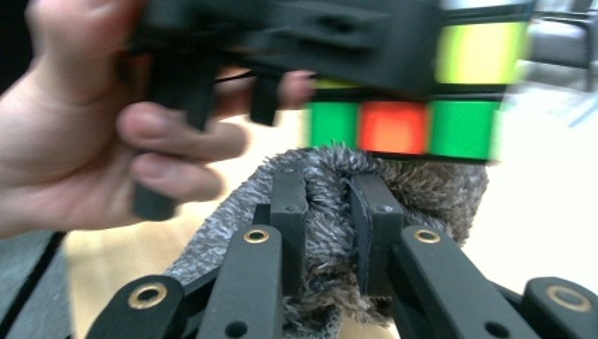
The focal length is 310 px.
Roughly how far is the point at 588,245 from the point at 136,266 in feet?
1.186

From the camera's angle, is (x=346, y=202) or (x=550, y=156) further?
(x=550, y=156)

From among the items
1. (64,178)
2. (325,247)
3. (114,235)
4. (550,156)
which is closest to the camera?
(325,247)

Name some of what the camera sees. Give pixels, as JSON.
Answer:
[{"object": "cube", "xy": [402, 127]}]

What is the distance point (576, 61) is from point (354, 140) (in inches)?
129.71

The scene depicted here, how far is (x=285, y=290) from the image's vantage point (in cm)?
7.8

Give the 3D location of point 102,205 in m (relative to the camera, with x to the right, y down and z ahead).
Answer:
(-0.097, 0.018, 0.151)

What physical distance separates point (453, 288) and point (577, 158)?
427mm

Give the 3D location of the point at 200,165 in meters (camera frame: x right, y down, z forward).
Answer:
(-0.046, -0.002, 0.145)

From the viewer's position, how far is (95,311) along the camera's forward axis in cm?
20.8

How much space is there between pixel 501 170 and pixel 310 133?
0.333 m

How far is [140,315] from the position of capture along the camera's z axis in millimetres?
52

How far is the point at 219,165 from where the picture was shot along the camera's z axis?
365 mm

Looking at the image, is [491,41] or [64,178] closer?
[491,41]

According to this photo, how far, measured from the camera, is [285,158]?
0.328ft

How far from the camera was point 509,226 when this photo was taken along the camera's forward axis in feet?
0.869

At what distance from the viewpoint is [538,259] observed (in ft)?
0.766

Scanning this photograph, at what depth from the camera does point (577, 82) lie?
260.2cm
